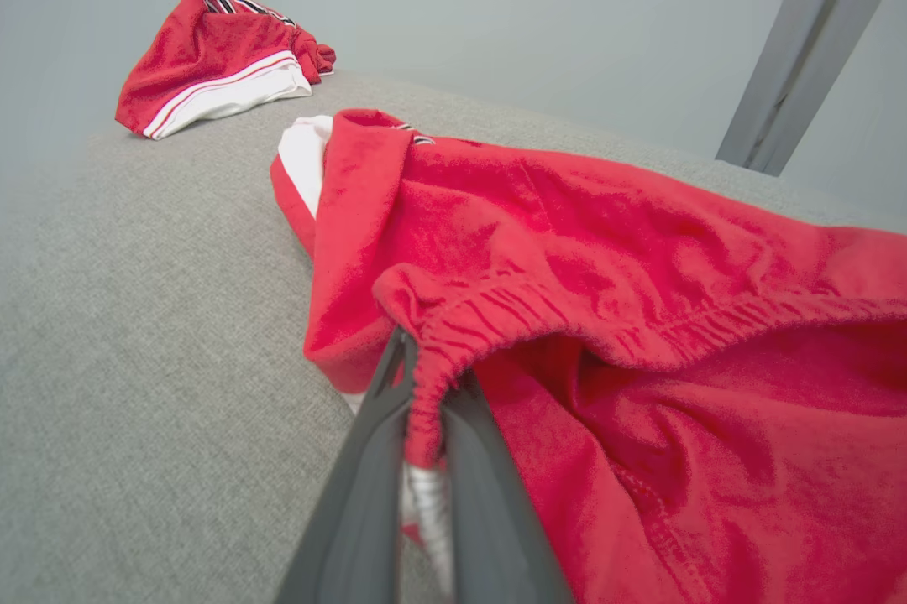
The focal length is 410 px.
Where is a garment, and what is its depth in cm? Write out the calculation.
Location: (232, 57)
Edge pixels: (125, 83), (304, 30)
Apparent size = √((304 − 125)² + (83 − 30)²) = 187 px
Real size ≈ 18.3 cm
Distance from the camera = focal length × real size / apparent size = 410 × 18.3 / 187 = 40.1 cm
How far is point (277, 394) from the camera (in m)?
0.16
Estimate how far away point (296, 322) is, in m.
0.18
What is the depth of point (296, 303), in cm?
19.4
